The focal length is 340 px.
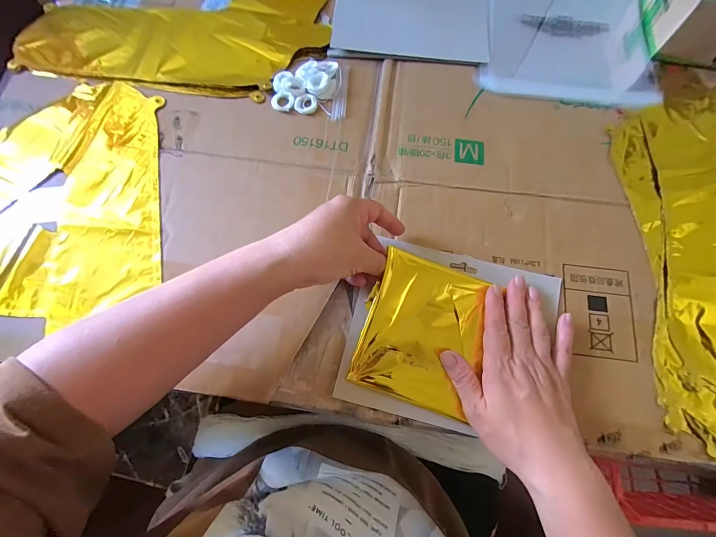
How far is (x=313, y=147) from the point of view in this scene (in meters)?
0.39

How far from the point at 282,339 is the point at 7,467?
0.19 meters

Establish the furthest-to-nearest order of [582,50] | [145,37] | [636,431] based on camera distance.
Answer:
[582,50] → [145,37] → [636,431]

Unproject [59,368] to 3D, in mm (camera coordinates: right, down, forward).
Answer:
(-178, 60, 200)

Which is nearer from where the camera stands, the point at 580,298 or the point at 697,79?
the point at 580,298

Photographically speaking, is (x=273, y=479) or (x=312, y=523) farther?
(x=273, y=479)

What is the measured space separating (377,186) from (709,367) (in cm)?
36.1

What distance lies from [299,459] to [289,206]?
0.883ft

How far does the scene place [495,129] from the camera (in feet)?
1.30

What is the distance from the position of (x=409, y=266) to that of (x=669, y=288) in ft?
0.86

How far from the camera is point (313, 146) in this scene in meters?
0.39

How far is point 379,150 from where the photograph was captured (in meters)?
0.39

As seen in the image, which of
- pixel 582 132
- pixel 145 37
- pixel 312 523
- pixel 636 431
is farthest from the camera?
pixel 145 37

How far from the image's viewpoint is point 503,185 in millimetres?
370

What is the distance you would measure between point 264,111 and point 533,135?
0.32 meters

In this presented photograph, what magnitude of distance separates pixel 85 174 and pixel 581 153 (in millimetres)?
561

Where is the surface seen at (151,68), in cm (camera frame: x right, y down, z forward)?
(-26.6, -25.7, 43.2)

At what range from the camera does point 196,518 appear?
24.2 cm

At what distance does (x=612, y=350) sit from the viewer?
31.9 cm

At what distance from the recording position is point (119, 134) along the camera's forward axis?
0.39 m

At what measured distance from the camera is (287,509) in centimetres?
26.1

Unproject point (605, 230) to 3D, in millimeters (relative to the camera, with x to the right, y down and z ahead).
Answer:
(259, -40, 352)

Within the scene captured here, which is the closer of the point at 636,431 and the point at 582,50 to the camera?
the point at 636,431
